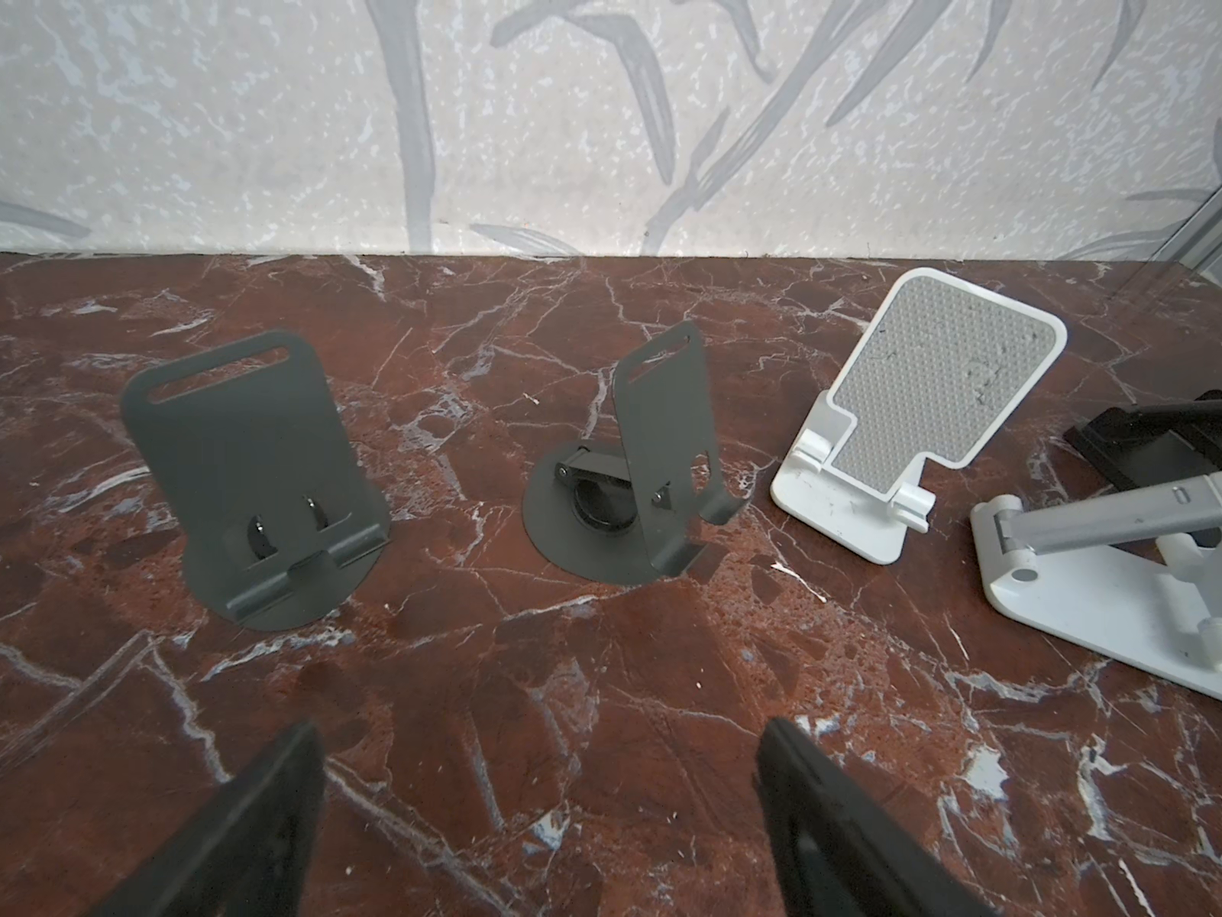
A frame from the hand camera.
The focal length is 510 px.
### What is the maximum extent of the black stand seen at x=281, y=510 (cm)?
10.9

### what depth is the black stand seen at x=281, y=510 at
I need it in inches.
7.3

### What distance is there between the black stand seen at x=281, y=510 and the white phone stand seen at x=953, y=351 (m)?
0.283

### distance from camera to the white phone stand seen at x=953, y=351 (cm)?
22.3

